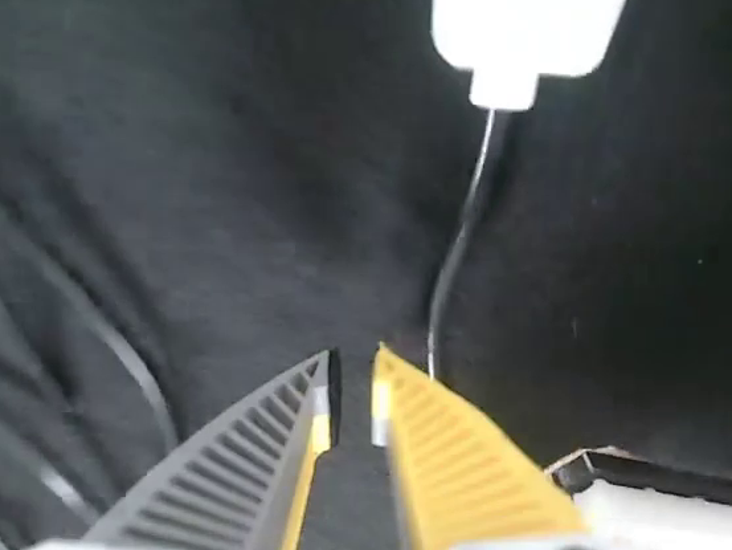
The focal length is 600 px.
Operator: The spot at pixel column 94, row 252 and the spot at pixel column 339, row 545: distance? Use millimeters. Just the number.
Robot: 116
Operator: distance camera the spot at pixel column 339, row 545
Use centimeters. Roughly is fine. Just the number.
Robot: 19
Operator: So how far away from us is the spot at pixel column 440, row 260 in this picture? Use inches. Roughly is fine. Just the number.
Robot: 6
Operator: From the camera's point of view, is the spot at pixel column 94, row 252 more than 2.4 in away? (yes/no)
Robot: yes
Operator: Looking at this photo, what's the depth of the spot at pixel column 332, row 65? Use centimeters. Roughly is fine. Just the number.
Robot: 12
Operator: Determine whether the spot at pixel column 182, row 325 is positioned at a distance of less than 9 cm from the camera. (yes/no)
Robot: no
